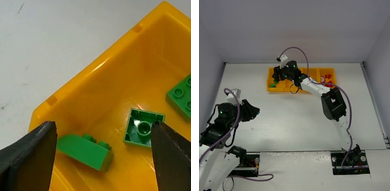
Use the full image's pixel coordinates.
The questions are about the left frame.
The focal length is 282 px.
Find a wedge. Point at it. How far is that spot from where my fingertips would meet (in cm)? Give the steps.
Where the fingertips would meet: pixel (102, 127), depth ≈ 14.9 cm
Wedge: pixel (83, 151), depth ≈ 23.9 cm
Ahead = object depth − fingertip depth = 23.9 − 14.9 = 9.0 cm
Right of the fingertips ≈ -1.6 cm
Down from the fingertips ≈ 3.3 cm
Straight-line distance = √(ahead² + right² + down²) = √(9.0² + (-1.6)² + 3.3²) = 9.7 cm
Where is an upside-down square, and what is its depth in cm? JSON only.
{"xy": [143, 127], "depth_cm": 25.2}
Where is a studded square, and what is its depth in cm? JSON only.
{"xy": [190, 95], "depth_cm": 25.4}
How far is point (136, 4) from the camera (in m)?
0.329
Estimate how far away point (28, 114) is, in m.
0.299
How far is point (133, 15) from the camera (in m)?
0.324
